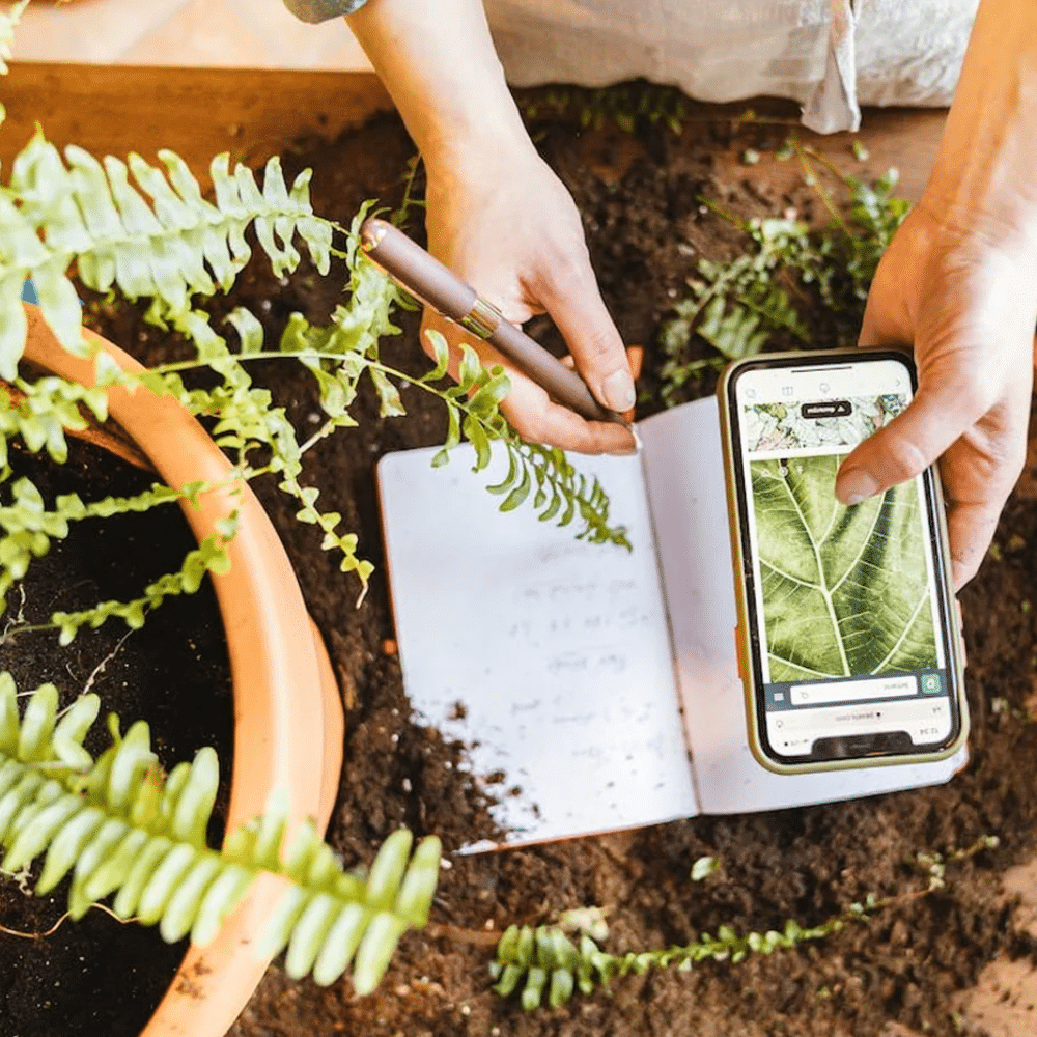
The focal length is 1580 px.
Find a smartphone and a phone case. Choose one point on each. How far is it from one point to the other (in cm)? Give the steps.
Smartphone: at (836, 570), depth ~ 58.1 cm
Phone case: at (745, 605), depth ~ 57.8 cm
Difference across the image ~ 3.6 cm
Depth difference = 58.1 - 57.8 = 0.3 cm
Total distance = sqrt(difference across the image**2 + depth difference**2) = sqrt(3.6**2 + 0.3**2) = 3.6 cm
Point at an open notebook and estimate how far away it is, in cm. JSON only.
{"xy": [590, 643], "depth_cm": 66.1}
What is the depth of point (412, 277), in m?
0.50
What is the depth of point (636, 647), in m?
0.66
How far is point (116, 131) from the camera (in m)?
0.71
